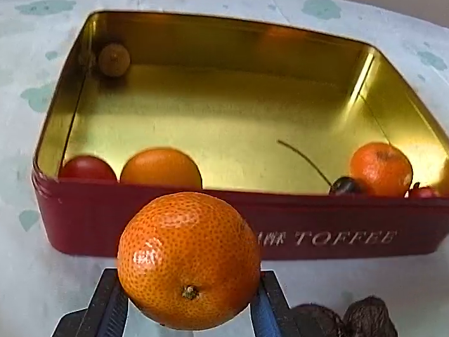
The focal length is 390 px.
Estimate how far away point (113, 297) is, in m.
0.10
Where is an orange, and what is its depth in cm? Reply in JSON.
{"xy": [186, 251], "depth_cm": 9.9}
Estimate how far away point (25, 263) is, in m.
0.18
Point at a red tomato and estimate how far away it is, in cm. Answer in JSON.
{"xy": [95, 168], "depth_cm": 18.8}
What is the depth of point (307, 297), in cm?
18.1
